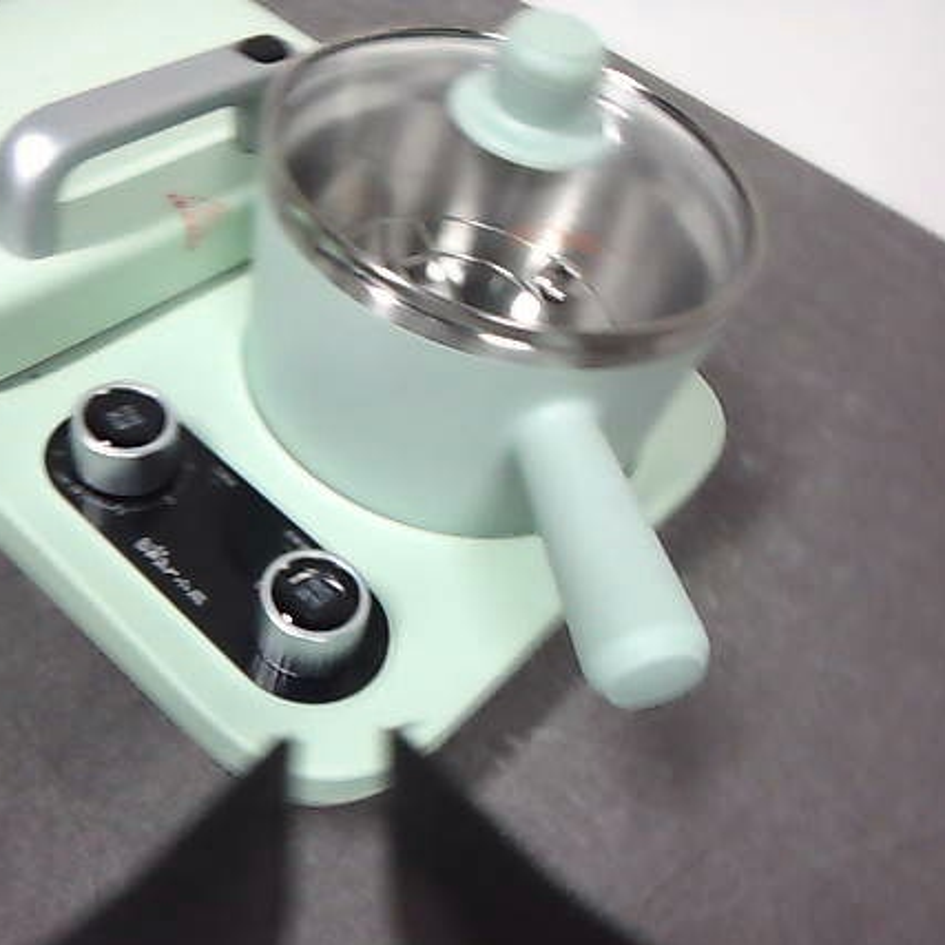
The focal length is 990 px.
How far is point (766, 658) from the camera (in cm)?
40.0
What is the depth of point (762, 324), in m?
0.540
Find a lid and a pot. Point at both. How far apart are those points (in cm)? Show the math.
Lid: at (576, 164), depth ≈ 29.0 cm
Pot: at (527, 348), depth ≈ 27.1 cm
Difference across the image ≈ 5.9 cm
Depth difference = 29.0 - 27.1 = 1.9 cm
Distance = sqrt(difference across the image^2 + depth difference^2) = sqrt(5.9^2 + 1.9^2) = 6.2 cm
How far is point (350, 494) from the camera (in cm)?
33.7
